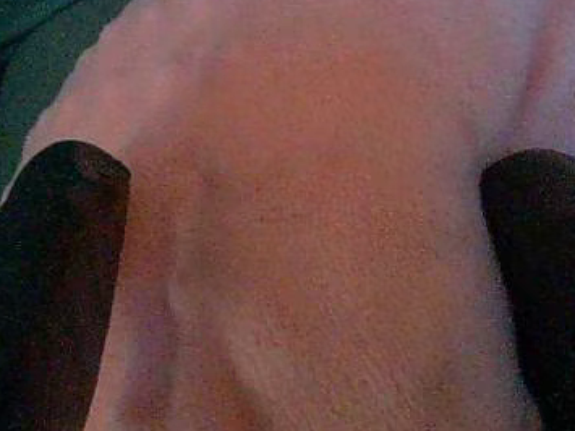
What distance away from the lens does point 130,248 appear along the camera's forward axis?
0.10 m

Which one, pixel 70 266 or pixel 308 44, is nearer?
pixel 70 266

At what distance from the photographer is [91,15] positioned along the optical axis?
13.02 inches

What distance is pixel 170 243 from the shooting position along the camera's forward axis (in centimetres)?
9.5

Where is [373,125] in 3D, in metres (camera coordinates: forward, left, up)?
(0.086, -0.011, 0.012)

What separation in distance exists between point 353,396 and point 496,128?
0.04 metres

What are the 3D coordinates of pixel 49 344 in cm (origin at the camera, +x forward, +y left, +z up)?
(6.7, 2.4, -1.3)

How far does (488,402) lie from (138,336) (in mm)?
48

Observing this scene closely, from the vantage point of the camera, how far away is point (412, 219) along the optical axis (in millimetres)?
80

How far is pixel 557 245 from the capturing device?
7.6cm

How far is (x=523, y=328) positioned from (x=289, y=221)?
0.03 m

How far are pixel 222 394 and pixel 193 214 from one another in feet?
0.08

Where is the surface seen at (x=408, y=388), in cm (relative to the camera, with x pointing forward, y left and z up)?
(7.3, -1.3, -1.8)

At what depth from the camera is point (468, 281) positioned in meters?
0.08

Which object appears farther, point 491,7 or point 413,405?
point 491,7

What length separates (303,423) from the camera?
7.4cm

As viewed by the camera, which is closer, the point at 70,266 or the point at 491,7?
the point at 70,266

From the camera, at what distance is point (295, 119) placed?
90 mm

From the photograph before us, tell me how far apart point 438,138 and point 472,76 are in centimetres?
1.5

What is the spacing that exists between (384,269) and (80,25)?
301mm

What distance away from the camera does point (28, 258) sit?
7.0cm
